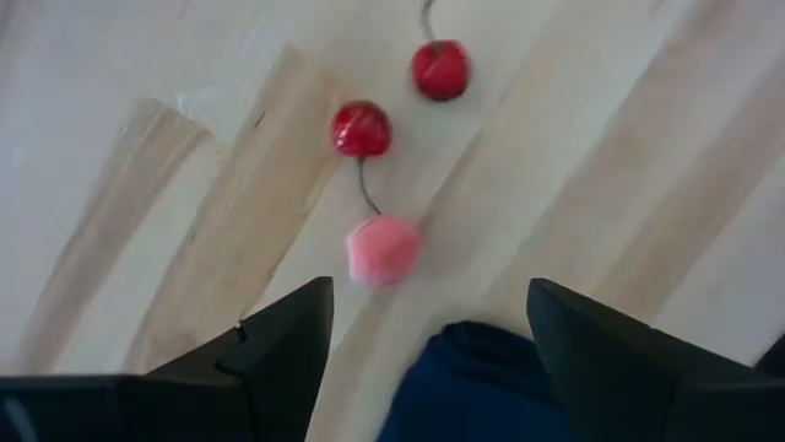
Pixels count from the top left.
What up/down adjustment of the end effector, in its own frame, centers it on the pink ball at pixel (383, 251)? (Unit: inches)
0.9 inches down

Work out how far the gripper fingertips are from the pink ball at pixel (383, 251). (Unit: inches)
approximately 3.5 inches

